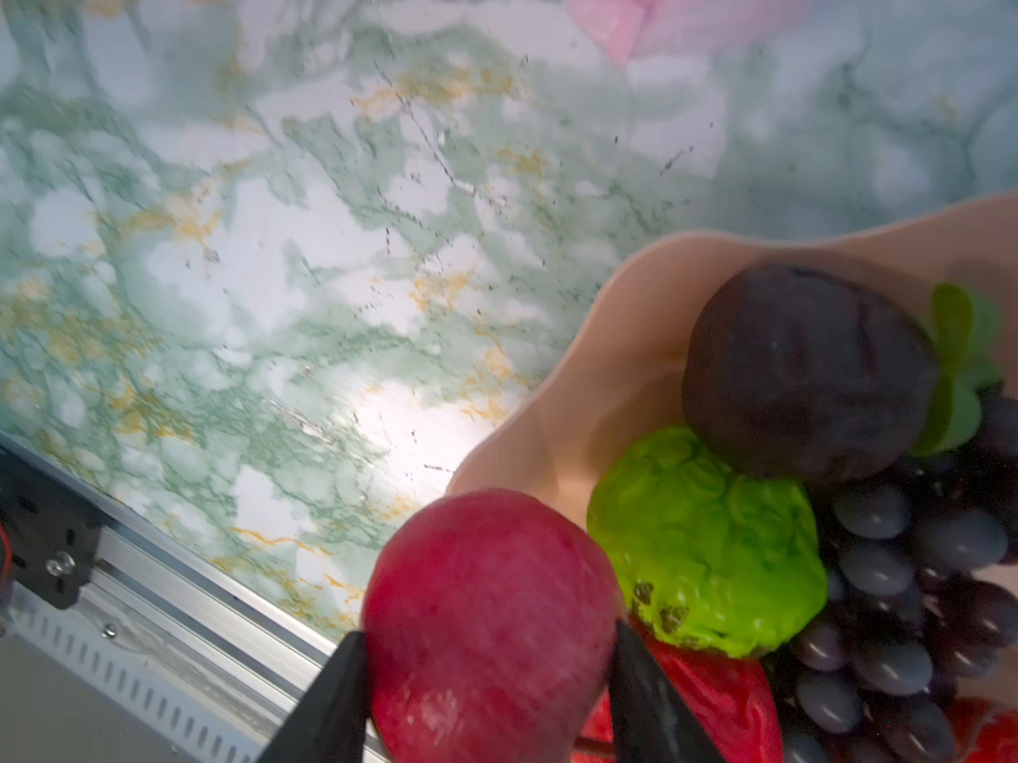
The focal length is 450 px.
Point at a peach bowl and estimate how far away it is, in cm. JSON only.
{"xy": [1011, 244], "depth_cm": 11.7}
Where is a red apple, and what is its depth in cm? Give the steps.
Location: (492, 602)
Edge pixels: (362, 624), (605, 683)
Size in pixels = sqrt((605 - 362)^2 + (683 - 624)^2) = 250 px
Actual size ≈ 4.7 cm
Distance from the camera = focal length * actual size / size in pixels = 450 * 4.7 / 250 = 8.5 cm
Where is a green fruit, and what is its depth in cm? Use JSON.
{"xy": [704, 534], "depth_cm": 12.9}
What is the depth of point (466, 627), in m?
0.080
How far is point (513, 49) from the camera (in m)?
0.191
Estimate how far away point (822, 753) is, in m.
0.144
